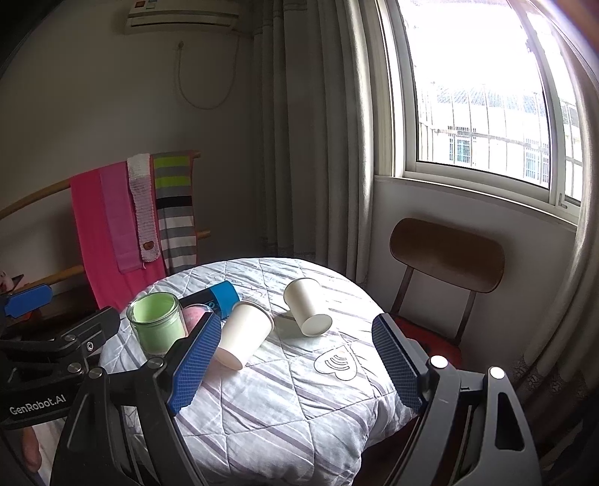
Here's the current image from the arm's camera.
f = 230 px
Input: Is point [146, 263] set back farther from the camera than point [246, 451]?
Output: yes
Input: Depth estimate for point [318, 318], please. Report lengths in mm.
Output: I'd say 351 mm.
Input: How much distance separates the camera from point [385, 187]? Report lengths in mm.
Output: Around 887 mm.
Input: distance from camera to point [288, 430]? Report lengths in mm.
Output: Its depth is about 211 mm.
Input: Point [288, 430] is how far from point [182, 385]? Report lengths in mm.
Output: ~209 mm
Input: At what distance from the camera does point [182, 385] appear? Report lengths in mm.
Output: I'd say 70 mm.
